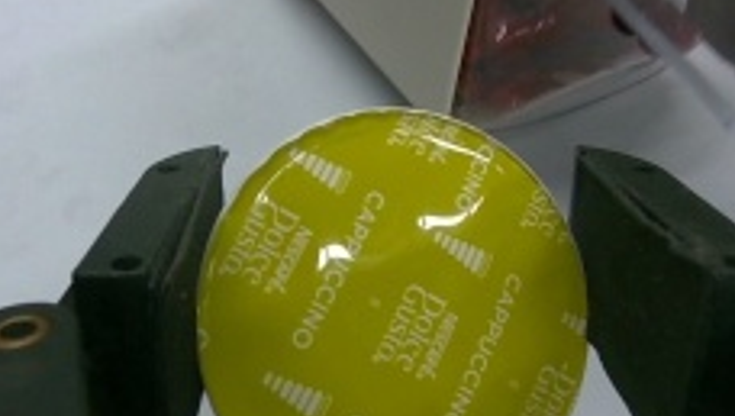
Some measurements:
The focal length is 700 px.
Q: What's the depth of the surface at [385, 182] in this frame?
(A) 9 cm (B) 3 cm (C) 15 cm (D) 5 cm
A: (A) 9 cm
Q: Find the distance between the surface at [627, 356] and the camera.
(A) 9 cm (B) 17 cm (C) 12 cm
A: (A) 9 cm
Q: Quick one: depth of the surface at [578, 8]?
(A) 10 cm (B) 21 cm
A: (B) 21 cm
Q: Which is nearest the camera out of the surface at [494, 114] and the surface at [127, 278]?
(A) the surface at [127, 278] (B) the surface at [494, 114]
A: (A) the surface at [127, 278]
Q: Is the surface at [320, 288] less than 15 cm away from where the picture was taken?
(A) Yes (B) No
A: (A) Yes
Q: How far into the scene is the surface at [130, 127], counting from the camera?
(A) 44 cm (B) 136 cm (C) 25 cm (D) 78 cm
A: (C) 25 cm
Q: Give me the direct distance from the surface at [320, 288] to the surface at [494, 114].
(A) 5 cm (B) 9 cm (C) 16 cm (D) 3 cm
A: (C) 16 cm
Q: how far the surface at [578, 8] from the surface at [627, 356]
(A) 15 cm (B) 23 cm (C) 6 cm (D) 10 cm
A: (A) 15 cm
